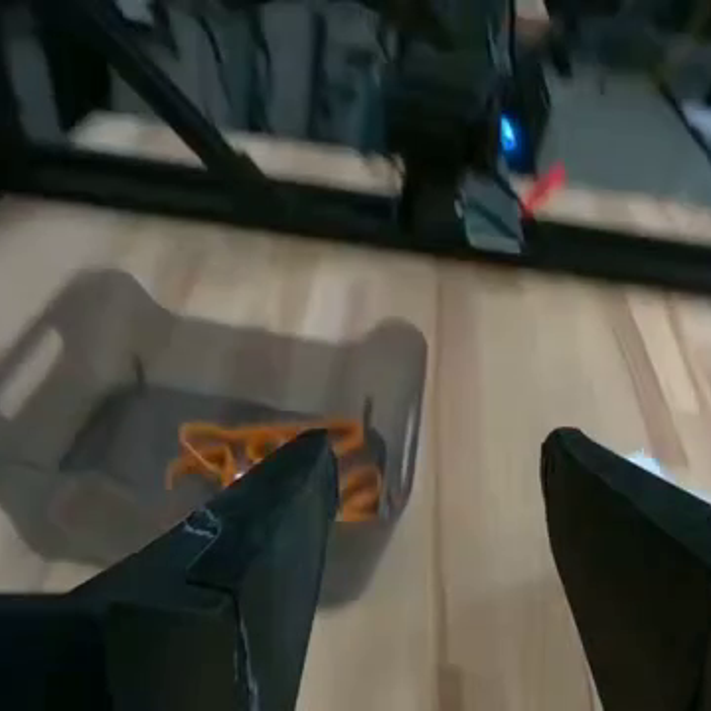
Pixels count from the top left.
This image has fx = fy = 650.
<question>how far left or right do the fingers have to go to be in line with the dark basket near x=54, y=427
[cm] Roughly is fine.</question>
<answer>I'd say 19 cm to the left.</answer>
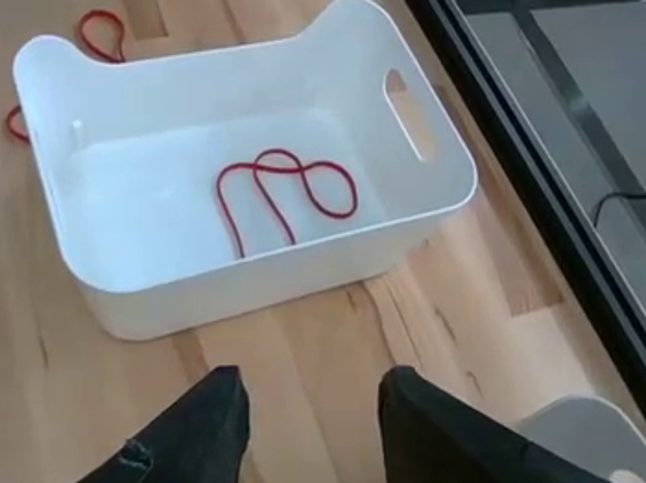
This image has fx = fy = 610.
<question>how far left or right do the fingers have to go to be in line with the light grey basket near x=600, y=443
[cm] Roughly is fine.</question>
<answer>I'd say 13 cm to the right.</answer>
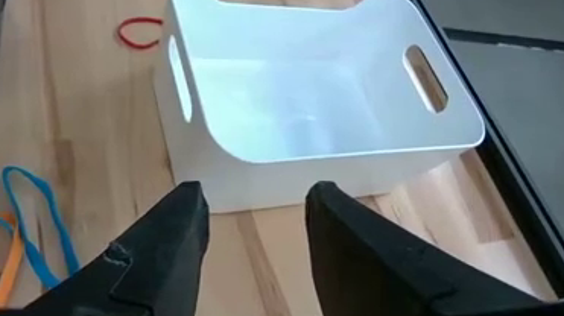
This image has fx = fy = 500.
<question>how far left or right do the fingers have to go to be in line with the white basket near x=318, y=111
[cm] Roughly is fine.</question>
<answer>I'd say 7 cm to the right.</answer>
